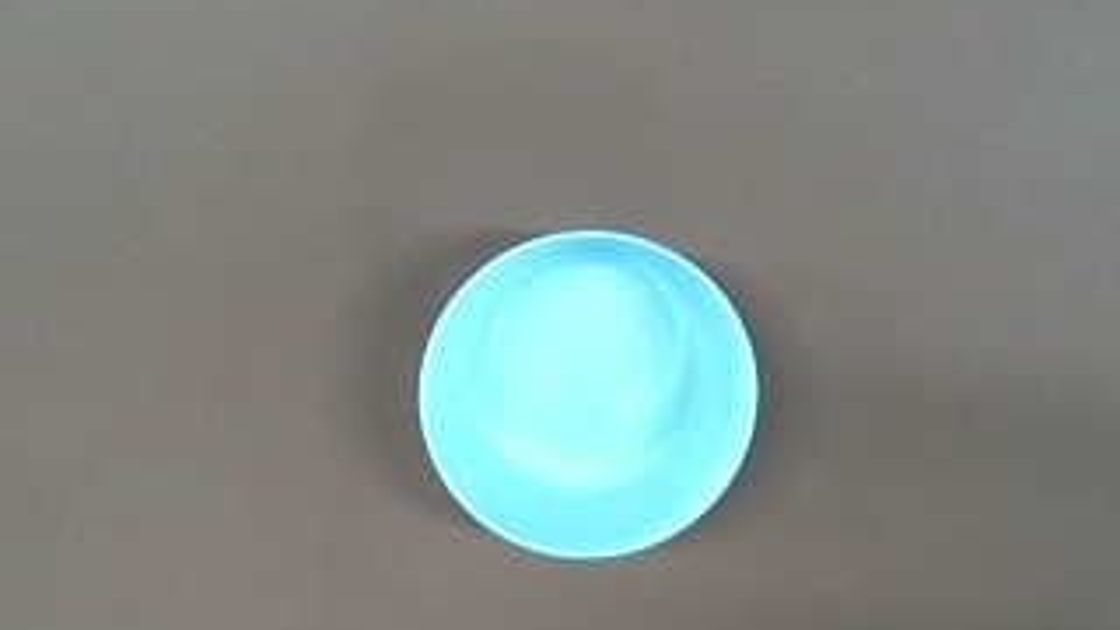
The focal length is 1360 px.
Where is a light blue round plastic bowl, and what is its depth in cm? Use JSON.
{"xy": [586, 379], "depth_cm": 52.0}
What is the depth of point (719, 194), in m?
0.498
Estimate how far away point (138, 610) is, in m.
0.555
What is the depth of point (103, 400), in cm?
52.7
